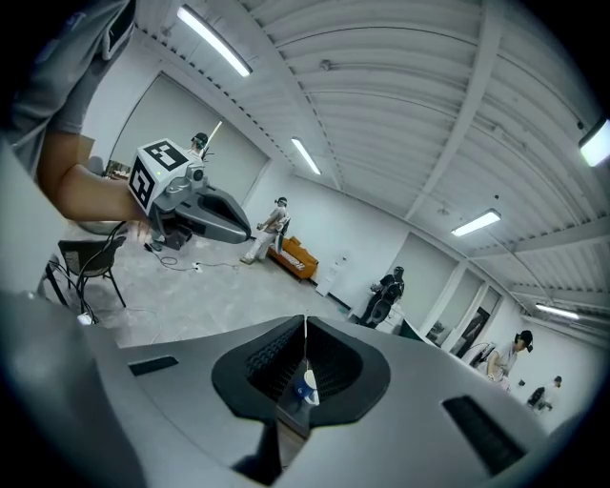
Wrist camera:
camera-to-spot at [368, 322] distance: 2.60 metres
d(the spot at [368, 322], the spot at [352, 180]): 3.23 metres
the spot at [352, 180] depth estimate: 3.25 metres
depth margin the spot at [222, 189] over the spot at [334, 133]: 1.27 metres
camera depth of the spot at [174, 280]: 1.32 metres
farther item, the spot at [286, 293] vs the spot at [341, 143]: the spot at [286, 293]
Euclidean distance the spot at [174, 280] to the spot at [334, 133]: 3.08 metres
